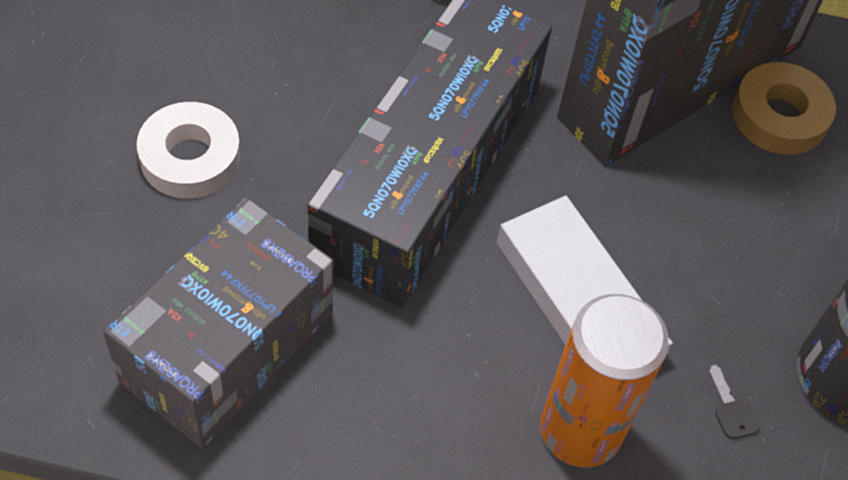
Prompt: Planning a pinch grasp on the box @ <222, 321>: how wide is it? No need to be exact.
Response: 96 millimeters

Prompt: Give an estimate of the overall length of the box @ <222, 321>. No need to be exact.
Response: 141 millimeters

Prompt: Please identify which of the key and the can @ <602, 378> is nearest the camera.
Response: the can

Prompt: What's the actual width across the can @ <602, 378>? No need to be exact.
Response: 51 millimeters

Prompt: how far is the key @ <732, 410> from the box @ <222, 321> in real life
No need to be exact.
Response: 331 millimeters

